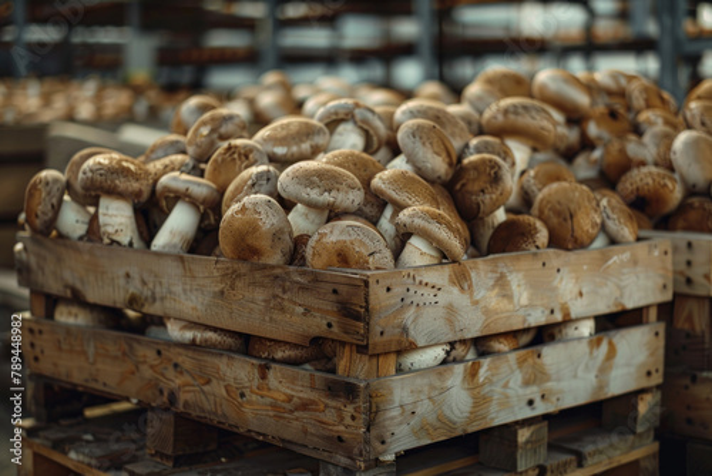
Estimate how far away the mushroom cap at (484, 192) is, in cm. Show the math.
Edge pixels: (480, 154), (480, 219)
Actual size ≈ 19.6 cm
Size in pixels = 219 − 154 = 65 px
Focal length ≈ 860 px
Depth = focal length × actual size ÷ size in pixels = 860 × 19.6 ÷ 65 = 259.3 cm
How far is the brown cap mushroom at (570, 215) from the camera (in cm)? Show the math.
Edge pixels: (531, 213), (601, 213)
Actual size ≈ 22.1 cm
Size in pixels = 601 − 531 = 70 px
Depth = focal length × actual size ÷ size in pixels = 860 × 22.1 ÷ 70 = 271.5 cm
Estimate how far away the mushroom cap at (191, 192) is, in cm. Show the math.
Edge pixels: (155, 192), (220, 194)
Actual size ≈ 19.7 cm
Size in pixels = √((220 − 155)² + (194 − 192)²) = 65 px
Depth = focal length × actual size ÷ size in pixels = 860 × 19.7 ÷ 65 = 260.6 cm
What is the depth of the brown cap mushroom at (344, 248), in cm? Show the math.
Edge pixels: (305, 251), (392, 254)
Actual size ≈ 22.4 cm
Size in pixels = √((392 − 305)² + (254 − 251)²) = 87 px
Depth = focal length × actual size ÷ size in pixels = 860 × 22.4 ÷ 87 = 221.4 cm
